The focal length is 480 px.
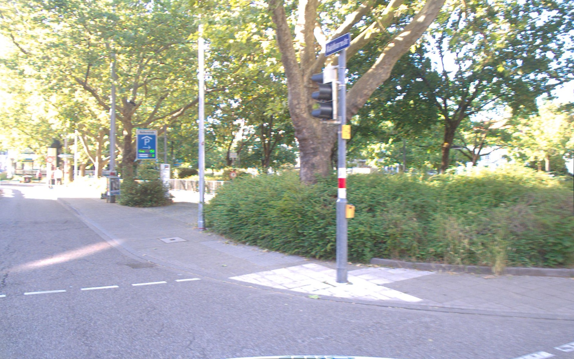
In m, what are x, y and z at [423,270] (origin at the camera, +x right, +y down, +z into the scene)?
(2.16, 1.47, 7.89)

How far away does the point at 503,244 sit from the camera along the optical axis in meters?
7.77

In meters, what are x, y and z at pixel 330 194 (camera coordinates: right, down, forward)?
(0.78, 0.34, 9.65)

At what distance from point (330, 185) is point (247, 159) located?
52870 mm

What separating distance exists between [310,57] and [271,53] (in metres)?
1.70

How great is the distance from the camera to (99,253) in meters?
10.1

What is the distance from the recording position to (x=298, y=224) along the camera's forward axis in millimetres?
9200

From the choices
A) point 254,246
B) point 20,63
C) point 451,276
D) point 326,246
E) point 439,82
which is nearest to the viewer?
point 451,276

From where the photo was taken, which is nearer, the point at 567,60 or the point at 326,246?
the point at 326,246

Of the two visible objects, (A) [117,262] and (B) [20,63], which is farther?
(B) [20,63]

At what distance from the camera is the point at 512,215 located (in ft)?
27.8

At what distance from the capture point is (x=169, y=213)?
19.0 meters

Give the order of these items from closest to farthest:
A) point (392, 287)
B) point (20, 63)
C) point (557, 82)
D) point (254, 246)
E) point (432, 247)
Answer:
point (392, 287)
point (432, 247)
point (254, 246)
point (557, 82)
point (20, 63)

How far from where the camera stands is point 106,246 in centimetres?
1123

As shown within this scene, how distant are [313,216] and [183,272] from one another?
2.52 m

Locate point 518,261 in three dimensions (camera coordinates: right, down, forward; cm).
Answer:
(362, 130, 772)

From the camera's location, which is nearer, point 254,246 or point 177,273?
point 177,273

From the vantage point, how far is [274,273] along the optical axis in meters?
7.97

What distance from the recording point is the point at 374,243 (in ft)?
28.0

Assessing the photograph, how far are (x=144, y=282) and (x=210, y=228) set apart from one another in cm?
605

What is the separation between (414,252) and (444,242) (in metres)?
0.58

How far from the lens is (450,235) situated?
7986 millimetres

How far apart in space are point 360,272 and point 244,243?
12.9 ft
